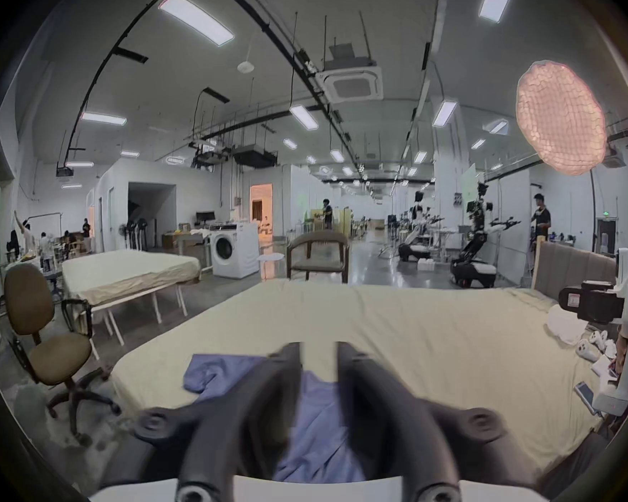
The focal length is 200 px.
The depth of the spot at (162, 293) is 222 centimetres.
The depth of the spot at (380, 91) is 279 centimetres.
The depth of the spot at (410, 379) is 43 centimetres.
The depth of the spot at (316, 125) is 477 centimetres.
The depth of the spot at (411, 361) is 51 centimetres.
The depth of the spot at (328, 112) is 444 centimetres.
